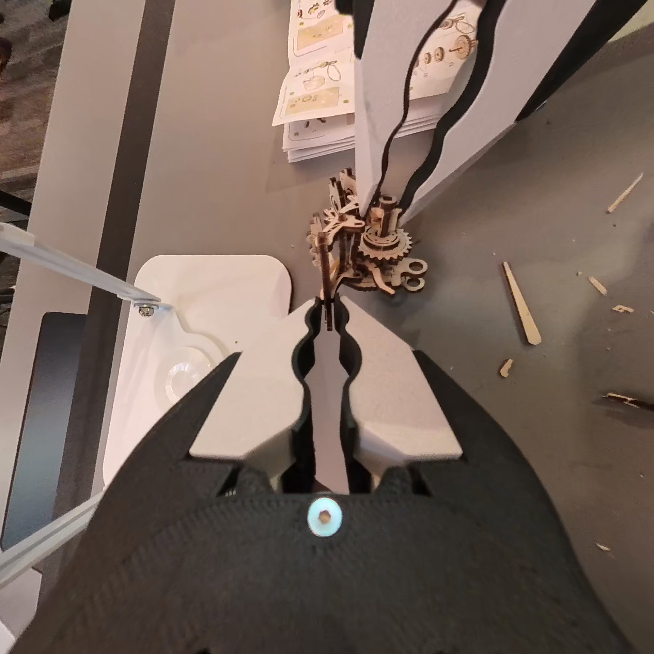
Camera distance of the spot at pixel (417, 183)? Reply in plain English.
About 129 millimetres from the camera.
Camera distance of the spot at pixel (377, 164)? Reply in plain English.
About 124 millimetres from the camera.
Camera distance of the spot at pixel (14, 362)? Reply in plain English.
About 317 millimetres from the camera.
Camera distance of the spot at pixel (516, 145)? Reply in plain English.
About 181 millimetres from the camera.
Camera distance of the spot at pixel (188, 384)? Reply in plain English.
About 227 millimetres from the camera.
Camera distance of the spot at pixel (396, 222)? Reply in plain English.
About 146 millimetres from the camera.
